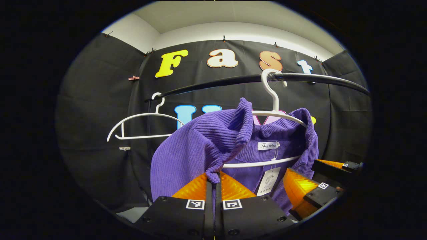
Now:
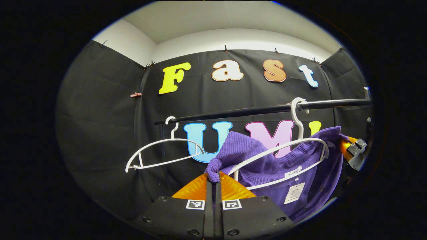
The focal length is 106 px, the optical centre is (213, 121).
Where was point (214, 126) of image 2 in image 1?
[203, 109]
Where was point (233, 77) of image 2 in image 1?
[227, 64]
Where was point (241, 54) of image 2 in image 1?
[239, 45]
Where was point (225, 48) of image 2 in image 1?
[223, 38]
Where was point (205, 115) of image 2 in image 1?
[184, 88]
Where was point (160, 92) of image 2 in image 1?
[156, 75]
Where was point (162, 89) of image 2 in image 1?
[158, 73]
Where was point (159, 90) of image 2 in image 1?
[156, 74]
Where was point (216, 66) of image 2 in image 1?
[212, 54]
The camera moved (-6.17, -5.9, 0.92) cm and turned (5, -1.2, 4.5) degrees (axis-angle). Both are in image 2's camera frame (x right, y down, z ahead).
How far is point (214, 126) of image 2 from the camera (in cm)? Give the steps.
Same point in image 1: (203, 109)
Lens distortion: small
With the camera's turn undone = (203, 109) rotated by (-5, 1.2, -4.5) degrees = (205, 119)
Shift in x = 205 - 214 = -9 px, too small to triangulate
Depth ≈ 68.9 cm
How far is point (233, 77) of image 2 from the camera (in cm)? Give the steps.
Same point in image 1: (227, 64)
Lens distortion: too large to triangulate
Depth ≈ 72.3 cm
